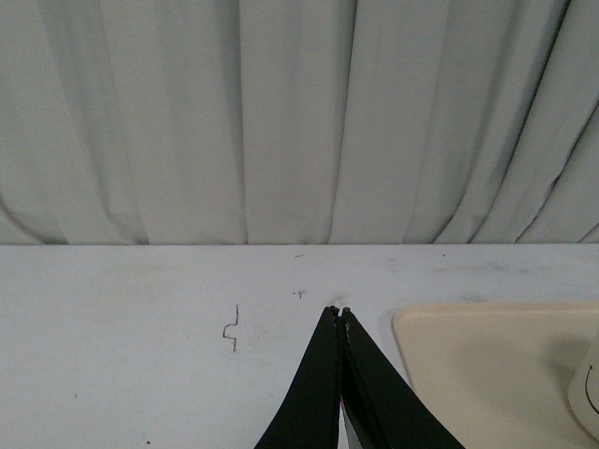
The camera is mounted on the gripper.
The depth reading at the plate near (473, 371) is 16.0 inches.
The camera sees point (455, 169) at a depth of 20.8 inches.
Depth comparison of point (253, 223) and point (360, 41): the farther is point (253, 223).
